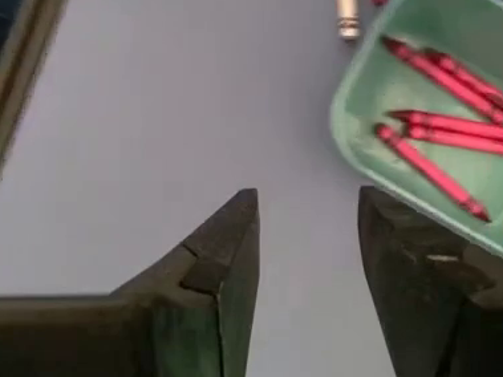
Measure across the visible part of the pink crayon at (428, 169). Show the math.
Real span ~ 9.1 cm
Edge pixels: (375, 125), (489, 220)
Span in pixels = sqrt((489 - 375)**2 + (220 - 125)**2) = 148 px
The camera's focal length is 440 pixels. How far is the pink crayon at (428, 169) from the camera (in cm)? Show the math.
Depth = focal length * real span / span in pixels = 440 * 9.1 / 148 = 27.1 cm
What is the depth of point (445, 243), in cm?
7.5
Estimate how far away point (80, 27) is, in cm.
25.1
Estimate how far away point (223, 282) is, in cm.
6.4
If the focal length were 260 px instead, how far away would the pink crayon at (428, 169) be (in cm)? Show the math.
Depth = focal length * real span / span in pixels = 260 * 9.1 / 148 = 16.0 cm
